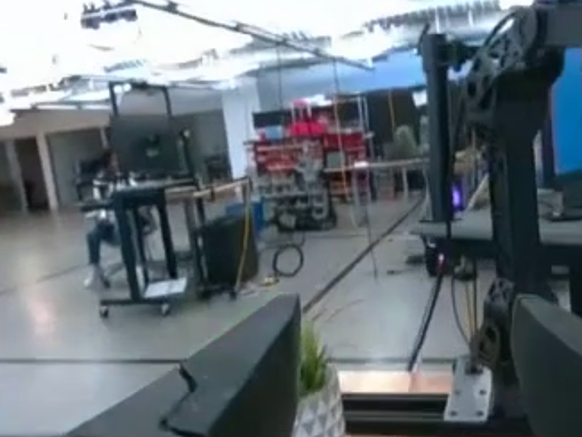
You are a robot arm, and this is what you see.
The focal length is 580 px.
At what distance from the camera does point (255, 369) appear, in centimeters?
7.6 cm
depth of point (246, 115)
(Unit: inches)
241.4 in
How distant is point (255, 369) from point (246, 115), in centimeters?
616.8 cm
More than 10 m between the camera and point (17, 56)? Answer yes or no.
No
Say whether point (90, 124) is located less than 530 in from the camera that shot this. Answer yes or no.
Yes
